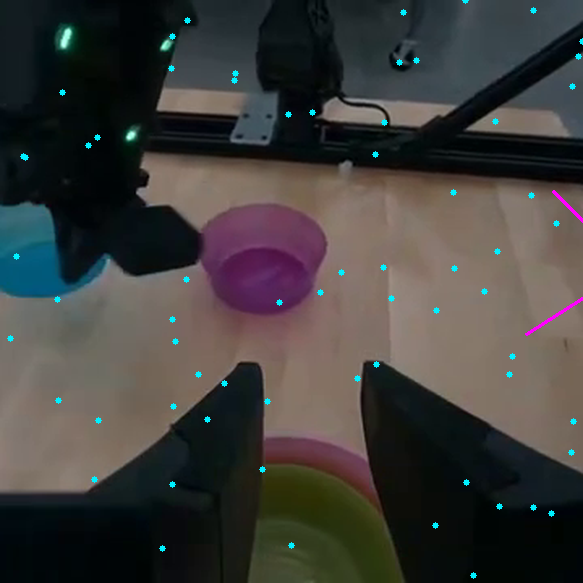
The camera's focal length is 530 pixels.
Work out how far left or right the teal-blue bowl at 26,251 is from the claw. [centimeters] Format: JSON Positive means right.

{"right_cm": -20.3}

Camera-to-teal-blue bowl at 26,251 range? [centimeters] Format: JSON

{"estimate_cm": 41.2}

